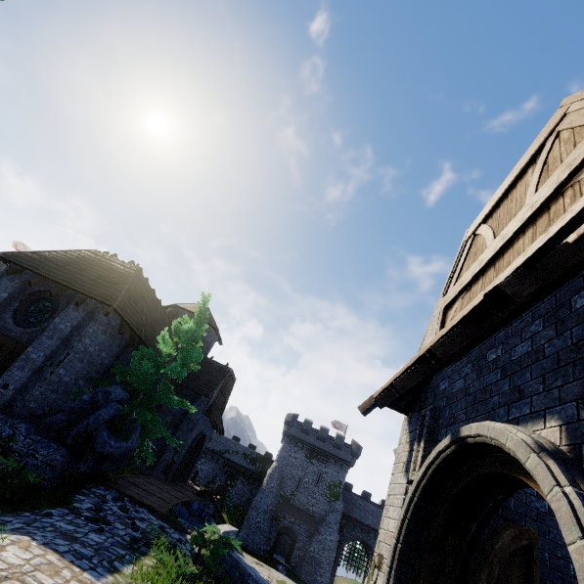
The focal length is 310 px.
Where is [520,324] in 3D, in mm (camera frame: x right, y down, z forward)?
(2840, 405, 3928)

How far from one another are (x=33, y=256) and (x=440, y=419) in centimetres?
1908

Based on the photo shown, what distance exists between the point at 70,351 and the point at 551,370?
51.5 ft

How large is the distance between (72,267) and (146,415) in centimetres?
844

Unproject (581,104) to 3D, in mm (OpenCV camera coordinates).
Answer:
(4117, -2673, 4538)

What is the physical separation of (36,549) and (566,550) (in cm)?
901

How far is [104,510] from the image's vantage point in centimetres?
944

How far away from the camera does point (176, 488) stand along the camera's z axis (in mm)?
20031

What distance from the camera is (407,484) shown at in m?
5.32

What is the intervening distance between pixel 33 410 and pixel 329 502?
135 feet

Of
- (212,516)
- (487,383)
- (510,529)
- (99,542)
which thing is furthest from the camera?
(212,516)

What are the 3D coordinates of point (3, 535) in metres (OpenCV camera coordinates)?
(-5.18, 4.37, 5.50)

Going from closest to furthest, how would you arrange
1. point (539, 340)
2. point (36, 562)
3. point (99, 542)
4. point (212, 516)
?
point (539, 340) → point (36, 562) → point (99, 542) → point (212, 516)

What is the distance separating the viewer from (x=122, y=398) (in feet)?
42.3

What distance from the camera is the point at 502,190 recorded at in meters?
6.29

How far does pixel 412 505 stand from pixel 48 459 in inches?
480

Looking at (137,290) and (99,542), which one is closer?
(99,542)

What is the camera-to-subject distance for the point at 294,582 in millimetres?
33613

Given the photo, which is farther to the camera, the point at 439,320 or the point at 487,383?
the point at 439,320

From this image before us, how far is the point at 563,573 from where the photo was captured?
197 inches

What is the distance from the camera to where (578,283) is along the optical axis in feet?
10.5

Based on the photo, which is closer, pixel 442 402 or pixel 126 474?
pixel 442 402

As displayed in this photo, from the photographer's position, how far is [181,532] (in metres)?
11.0
